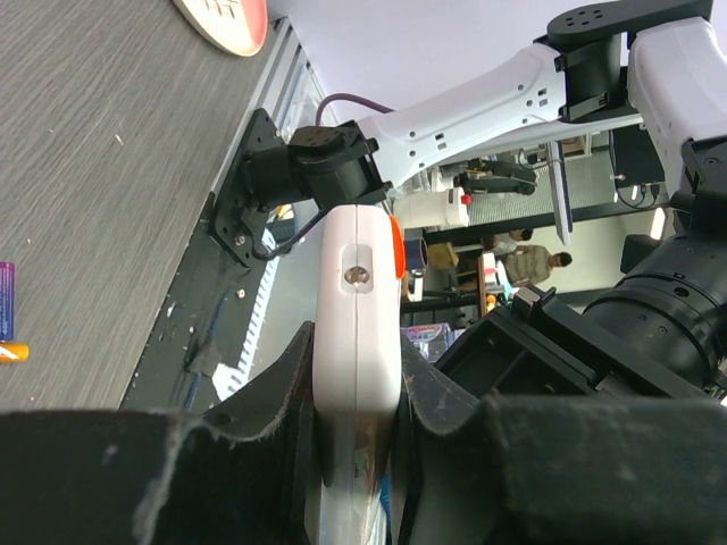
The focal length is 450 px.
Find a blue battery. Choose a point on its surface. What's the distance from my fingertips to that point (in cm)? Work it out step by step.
Where the fingertips would meet: pixel (354, 329), depth ≈ 14.9 cm
Blue battery: pixel (6, 267), depth ≈ 24.2 cm
Ahead = object depth - fingertip depth = 24.2 - 14.9 = 9.3 cm
Right of the fingertips ≈ -19.4 cm
Down from the fingertips ≈ -2.2 cm
Straight-line distance = sqrt(ahead^2 + right^2 + down^2) = sqrt(9.3^2 + (-19.4)^2 + (-2.2)^2) = 21.6 cm
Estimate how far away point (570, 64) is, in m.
0.401
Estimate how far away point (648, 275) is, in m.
0.214
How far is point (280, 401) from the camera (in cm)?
8.4
